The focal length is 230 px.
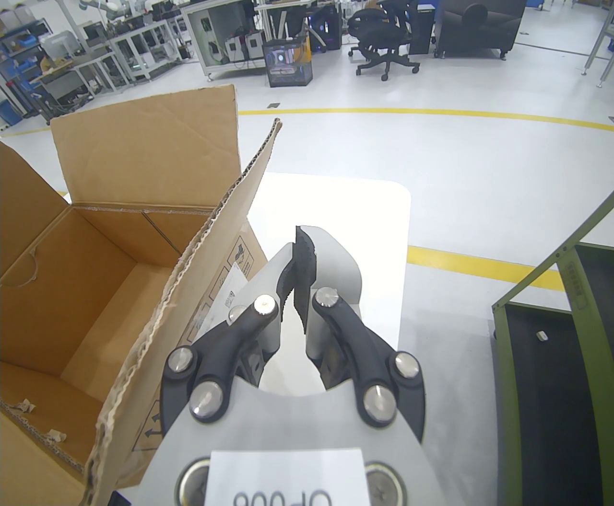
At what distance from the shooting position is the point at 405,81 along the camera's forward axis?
2.193 metres

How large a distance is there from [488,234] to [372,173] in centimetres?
71.9

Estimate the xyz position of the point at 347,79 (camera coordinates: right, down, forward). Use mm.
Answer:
(557, -1805, 2415)

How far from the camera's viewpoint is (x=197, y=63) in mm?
3821

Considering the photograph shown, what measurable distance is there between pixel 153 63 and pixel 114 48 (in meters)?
0.590

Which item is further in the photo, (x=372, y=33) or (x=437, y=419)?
(x=372, y=33)

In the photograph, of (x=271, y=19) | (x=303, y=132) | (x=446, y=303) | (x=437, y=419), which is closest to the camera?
(x=437, y=419)

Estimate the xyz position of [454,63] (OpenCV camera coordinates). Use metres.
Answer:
(1.767, -2.027, 2.340)

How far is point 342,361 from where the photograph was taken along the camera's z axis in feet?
0.247

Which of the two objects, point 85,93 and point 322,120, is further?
point 85,93

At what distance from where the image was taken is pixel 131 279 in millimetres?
427

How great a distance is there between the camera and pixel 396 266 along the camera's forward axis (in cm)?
35.4

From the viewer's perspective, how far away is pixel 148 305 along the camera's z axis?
15.26 inches

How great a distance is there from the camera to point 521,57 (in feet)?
7.510

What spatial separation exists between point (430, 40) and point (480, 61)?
617 mm

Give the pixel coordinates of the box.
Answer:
(144, 143)

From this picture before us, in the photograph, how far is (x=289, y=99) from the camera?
2313mm

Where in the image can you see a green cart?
[551, 336]

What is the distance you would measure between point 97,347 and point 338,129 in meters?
1.943
